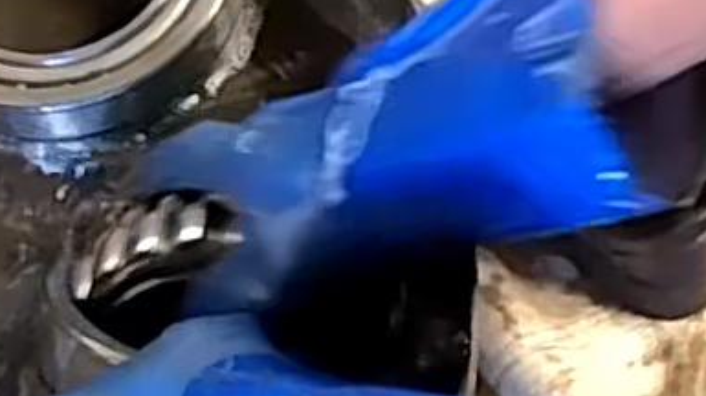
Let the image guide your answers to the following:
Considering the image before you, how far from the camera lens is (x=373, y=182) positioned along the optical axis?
1.313 feet

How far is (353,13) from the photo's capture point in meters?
0.56

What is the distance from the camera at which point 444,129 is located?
384 millimetres

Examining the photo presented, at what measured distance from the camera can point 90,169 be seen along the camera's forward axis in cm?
53.2

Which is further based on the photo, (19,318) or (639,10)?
(19,318)

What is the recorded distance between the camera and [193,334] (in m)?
0.40

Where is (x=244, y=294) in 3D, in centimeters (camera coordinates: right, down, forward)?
(-3.9, 3.5, 43.5)

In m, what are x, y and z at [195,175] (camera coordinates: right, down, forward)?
(-0.062, -0.009, 0.469)

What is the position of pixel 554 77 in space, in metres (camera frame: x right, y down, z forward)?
(0.060, -0.036, 0.356)

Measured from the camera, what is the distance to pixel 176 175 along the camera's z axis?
0.48 meters

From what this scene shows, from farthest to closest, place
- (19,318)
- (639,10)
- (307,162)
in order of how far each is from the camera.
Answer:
(19,318) → (307,162) → (639,10)

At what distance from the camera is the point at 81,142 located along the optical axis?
0.53 meters

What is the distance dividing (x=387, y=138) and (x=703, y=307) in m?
0.50

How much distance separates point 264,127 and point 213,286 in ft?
0.21

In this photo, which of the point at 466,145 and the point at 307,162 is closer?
the point at 466,145

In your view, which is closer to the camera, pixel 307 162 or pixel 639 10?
pixel 639 10

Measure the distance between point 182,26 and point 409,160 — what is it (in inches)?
6.51

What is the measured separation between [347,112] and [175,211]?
9.6cm

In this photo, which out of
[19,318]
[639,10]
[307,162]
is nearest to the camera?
[639,10]

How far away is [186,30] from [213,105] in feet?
0.14

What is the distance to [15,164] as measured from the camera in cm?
53.7

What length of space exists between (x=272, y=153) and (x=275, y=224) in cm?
2.7

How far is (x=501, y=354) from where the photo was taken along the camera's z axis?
786 mm
